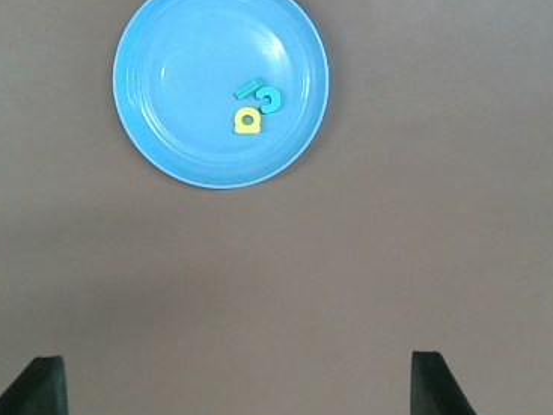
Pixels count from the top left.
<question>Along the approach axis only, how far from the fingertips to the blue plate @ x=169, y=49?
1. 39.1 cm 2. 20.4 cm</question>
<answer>1.</answer>
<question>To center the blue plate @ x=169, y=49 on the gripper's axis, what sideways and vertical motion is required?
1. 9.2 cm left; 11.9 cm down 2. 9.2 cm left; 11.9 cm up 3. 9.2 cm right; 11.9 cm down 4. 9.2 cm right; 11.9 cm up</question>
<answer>2.</answer>
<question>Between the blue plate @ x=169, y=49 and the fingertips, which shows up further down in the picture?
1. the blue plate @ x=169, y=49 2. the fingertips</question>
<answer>2.</answer>
